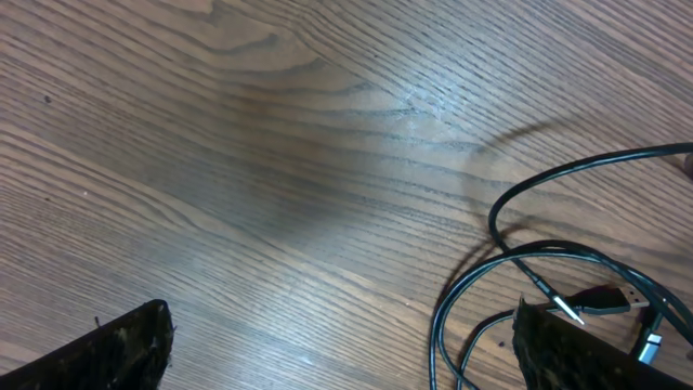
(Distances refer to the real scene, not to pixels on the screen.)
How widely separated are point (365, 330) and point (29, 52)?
0.280m

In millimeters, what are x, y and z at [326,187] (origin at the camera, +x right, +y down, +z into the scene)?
(-14, -5, 233)

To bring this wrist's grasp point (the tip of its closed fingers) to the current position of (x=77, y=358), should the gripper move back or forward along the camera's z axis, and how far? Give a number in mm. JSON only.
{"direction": "back", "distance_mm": 32}

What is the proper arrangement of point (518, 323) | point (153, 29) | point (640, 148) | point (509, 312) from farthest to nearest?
point (509, 312) > point (640, 148) > point (153, 29) > point (518, 323)

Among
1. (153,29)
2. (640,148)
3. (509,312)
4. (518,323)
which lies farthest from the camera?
(509,312)

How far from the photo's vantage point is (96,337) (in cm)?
6.9

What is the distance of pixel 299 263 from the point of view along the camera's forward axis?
0.248m

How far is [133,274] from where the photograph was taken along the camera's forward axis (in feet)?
0.811

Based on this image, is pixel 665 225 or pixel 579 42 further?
pixel 665 225

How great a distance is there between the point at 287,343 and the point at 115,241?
0.142 m

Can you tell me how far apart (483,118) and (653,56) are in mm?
109

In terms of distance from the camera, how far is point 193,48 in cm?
20.7

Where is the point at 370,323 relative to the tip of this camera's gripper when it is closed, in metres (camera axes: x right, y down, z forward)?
(0.018, 0.062, 0.168)

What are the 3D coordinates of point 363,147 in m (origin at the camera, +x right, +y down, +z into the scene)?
(0.010, -0.031, 0.226)

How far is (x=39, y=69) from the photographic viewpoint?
20.8 cm

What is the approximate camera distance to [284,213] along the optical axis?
0.237m

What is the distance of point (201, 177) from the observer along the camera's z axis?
9.00 inches

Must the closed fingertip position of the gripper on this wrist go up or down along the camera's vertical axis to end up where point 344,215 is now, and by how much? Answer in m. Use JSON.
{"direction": "up", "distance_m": 0.021}

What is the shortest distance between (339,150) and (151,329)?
15.9cm

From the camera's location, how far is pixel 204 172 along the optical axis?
0.228 meters

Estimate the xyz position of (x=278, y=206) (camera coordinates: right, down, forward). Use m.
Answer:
(-0.046, 0.007, 0.235)

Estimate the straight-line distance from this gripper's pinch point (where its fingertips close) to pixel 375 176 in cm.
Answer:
14.5

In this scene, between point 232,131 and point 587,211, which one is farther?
point 587,211

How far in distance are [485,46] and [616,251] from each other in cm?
17.6

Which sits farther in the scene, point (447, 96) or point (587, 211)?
point (587, 211)

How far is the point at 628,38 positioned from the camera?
0.211 m

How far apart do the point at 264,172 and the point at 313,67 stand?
2.85 inches
